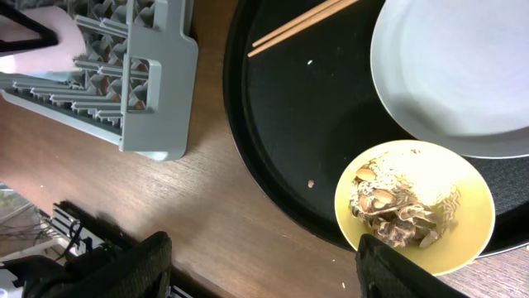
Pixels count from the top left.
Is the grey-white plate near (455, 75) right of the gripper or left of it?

Right

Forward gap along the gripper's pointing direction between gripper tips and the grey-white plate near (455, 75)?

About 17.3 cm

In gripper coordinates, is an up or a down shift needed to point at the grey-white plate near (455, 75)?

Up

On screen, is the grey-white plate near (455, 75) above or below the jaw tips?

Above

